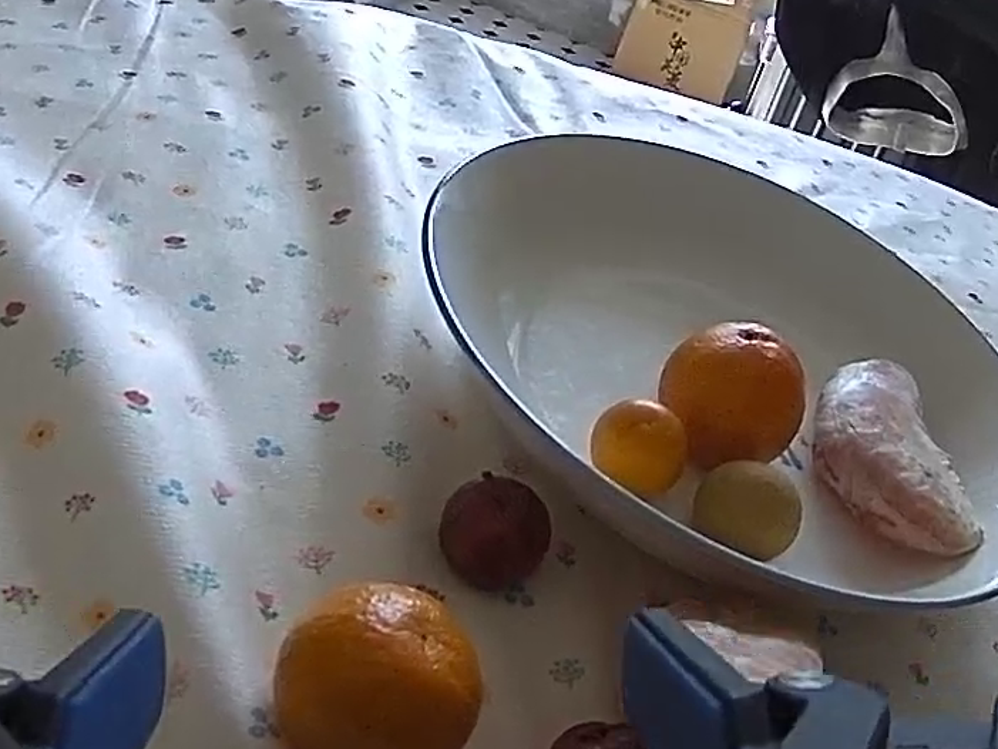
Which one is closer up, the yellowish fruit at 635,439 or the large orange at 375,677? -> The large orange
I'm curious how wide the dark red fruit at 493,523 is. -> 0.026 meters
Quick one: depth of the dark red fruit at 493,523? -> 0.238 meters
